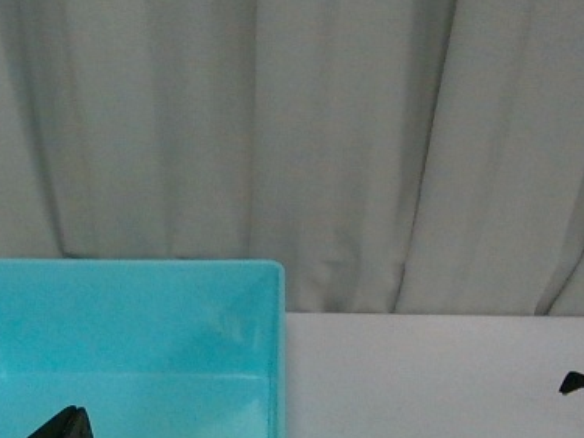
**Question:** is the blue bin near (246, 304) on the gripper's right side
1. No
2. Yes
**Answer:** 1

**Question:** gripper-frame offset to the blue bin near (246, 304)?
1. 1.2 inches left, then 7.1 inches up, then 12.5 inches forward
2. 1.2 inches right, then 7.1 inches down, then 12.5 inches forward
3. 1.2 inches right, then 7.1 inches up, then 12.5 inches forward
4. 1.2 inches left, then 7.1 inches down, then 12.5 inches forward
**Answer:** 4

